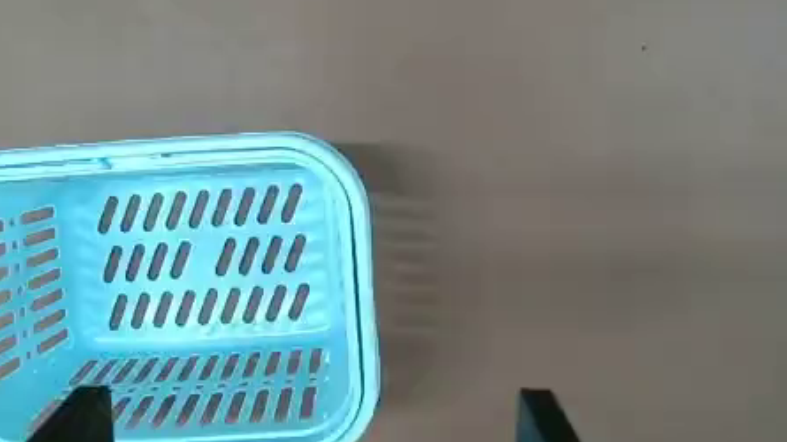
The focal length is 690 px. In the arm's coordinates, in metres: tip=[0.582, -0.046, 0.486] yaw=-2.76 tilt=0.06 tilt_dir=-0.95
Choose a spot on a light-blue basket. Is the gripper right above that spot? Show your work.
Light-blue basket: at (140, 158)
Where the gripper would land: (357, 222)
Gap right in the picture: about -0.149 m
Gap up in the picture: about 0.043 m
Picture right, in the arm's axes = (cos(yaw), sin(yaw)) = (cos(-2.76), sin(-2.76)) = (-0.928, -0.372)
Picture up, in the arm's axes = (-sin(yaw), cos(yaw)) = (0.372, -0.928)
Move = gap right * picture right + gap up * picture up = -0.149 * (-0.928, -0.372) + 0.043 * (0.372, -0.928) = (0.154, 0.016) m
Goal = tip + move = (0.582, -0.046) + (0.154, 0.016) = (0.736, -0.030) m
Length of the move = sqrt(0.154^2 + 0.016^2) = 0.155 m
Lined up (within 0.02 m)? 0.155 >= 0.02, so no
